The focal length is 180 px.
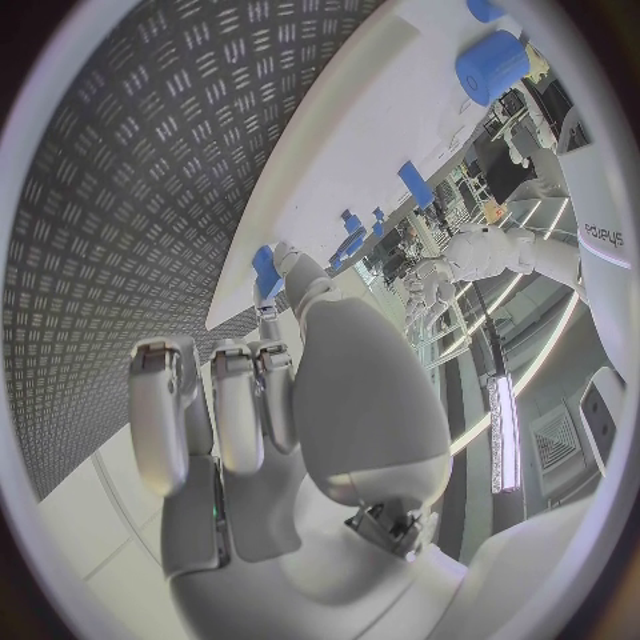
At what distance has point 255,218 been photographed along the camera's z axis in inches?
3.62

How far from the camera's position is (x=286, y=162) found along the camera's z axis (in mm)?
70

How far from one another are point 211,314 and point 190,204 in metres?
0.106

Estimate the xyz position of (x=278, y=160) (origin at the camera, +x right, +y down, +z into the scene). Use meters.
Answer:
(-0.016, -0.059, 0.070)

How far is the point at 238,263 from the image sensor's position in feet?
0.389

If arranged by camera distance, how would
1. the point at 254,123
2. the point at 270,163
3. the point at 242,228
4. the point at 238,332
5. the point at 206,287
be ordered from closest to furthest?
1. the point at 254,123
2. the point at 270,163
3. the point at 242,228
4. the point at 206,287
5. the point at 238,332

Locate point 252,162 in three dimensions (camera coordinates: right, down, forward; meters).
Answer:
(-0.028, -0.058, 0.068)

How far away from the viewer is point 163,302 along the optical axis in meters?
0.092

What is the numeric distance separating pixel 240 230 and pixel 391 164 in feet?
0.395

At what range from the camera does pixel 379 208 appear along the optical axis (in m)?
0.247

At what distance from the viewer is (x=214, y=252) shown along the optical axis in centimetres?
10.0

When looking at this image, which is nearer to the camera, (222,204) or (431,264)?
(222,204)

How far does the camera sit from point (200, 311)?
14.2 centimetres

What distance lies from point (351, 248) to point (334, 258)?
0.121ft

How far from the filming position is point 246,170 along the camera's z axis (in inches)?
2.73

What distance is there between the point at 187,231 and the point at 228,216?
2.3 cm

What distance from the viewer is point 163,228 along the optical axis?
58 millimetres

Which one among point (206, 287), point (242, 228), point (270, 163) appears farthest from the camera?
point (206, 287)

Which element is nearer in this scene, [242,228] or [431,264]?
[242,228]

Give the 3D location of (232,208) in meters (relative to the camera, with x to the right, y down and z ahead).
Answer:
(-0.043, -0.047, 0.083)

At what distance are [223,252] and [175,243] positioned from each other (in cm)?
3.8

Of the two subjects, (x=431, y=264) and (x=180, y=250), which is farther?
(x=431, y=264)
